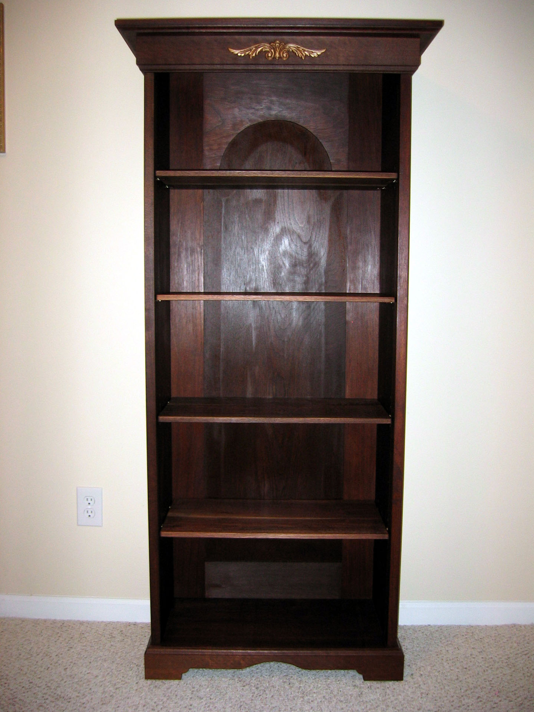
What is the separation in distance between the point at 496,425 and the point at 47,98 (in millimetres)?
1695

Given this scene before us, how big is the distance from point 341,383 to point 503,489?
63cm

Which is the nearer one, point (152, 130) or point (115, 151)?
point (152, 130)

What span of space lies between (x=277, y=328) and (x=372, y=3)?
38.8 inches

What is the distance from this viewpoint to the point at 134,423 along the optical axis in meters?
1.61

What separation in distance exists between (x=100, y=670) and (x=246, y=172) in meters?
1.40

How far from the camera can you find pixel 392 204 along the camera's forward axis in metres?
1.35

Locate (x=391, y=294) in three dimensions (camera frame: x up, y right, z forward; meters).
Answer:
(0.16, 0.33, 1.34)

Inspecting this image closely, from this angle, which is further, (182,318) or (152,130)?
(182,318)

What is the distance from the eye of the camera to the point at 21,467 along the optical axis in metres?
1.63

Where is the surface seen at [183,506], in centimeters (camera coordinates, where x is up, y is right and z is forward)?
(-44, -25, 150)

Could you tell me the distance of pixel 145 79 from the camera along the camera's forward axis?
1.26m

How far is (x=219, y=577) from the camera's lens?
1589mm

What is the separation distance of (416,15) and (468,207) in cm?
58

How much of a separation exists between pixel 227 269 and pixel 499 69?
1.00 metres

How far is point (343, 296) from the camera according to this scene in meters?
1.30

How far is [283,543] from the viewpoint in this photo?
158cm

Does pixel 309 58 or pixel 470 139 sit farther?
pixel 470 139

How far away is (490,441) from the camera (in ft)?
5.29

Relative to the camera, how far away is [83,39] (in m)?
1.50

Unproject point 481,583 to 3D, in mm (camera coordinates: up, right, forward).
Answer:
(-733, 691, 1647)
